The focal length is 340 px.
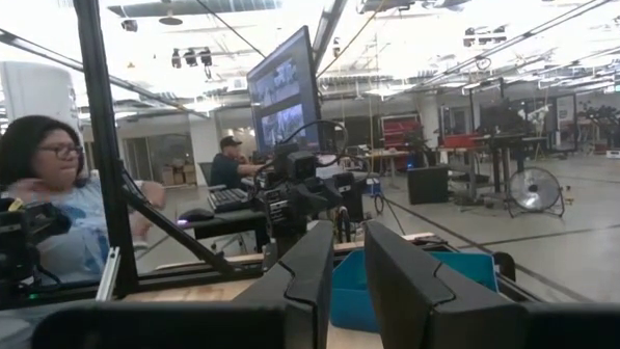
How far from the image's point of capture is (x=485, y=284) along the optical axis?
567 mm

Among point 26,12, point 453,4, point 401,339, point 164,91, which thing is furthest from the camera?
point 164,91

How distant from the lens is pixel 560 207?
3.68 m

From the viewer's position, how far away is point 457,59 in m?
4.24

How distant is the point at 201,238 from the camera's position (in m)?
1.13

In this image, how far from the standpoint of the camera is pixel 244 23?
3.70 metres

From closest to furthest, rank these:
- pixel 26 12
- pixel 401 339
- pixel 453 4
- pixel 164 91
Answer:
pixel 401 339 → pixel 26 12 → pixel 453 4 → pixel 164 91

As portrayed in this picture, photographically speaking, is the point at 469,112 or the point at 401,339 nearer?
the point at 401,339

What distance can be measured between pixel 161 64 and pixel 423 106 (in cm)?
332.7

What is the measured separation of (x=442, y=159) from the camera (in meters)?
4.40

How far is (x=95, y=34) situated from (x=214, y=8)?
303.3 centimetres

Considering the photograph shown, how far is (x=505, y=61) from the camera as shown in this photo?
419.8cm

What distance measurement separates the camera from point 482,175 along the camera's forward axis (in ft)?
14.09

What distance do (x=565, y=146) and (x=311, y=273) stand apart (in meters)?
5.13

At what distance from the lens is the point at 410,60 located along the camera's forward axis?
4221mm

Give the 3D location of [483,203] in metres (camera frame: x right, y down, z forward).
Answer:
(2.169, 0.357, 4.153)

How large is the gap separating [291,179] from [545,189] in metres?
4.25

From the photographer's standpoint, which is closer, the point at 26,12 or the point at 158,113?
the point at 26,12

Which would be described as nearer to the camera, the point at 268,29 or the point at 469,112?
the point at 268,29

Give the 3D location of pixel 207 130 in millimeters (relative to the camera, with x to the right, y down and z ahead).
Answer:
(-1298, -558, 4290)

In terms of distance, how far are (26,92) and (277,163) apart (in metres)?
3.80

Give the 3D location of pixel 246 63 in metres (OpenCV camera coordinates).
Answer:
(-0.778, -1.361, 4.163)

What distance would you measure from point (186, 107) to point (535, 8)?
4.52m
